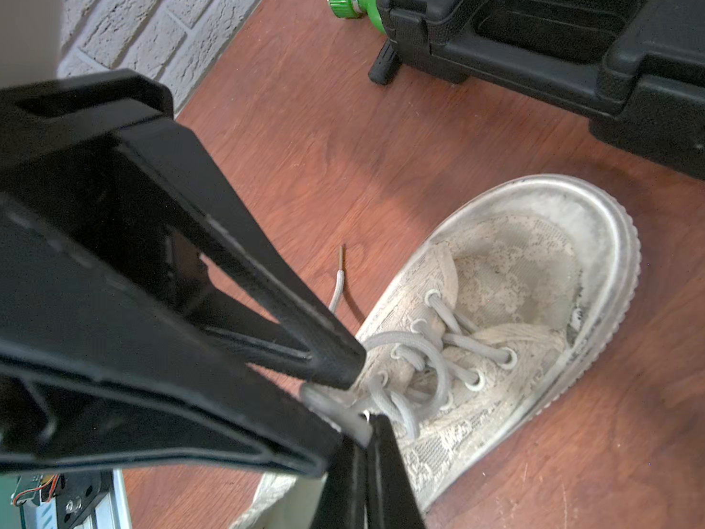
From where the picture was taken, the point at 153,18 is about 44 cm away.
From where the picture was taken, the point at 81,30 is about 41 cm away.
From where the picture was taken, the point at 413,191 is about 23 cm away.
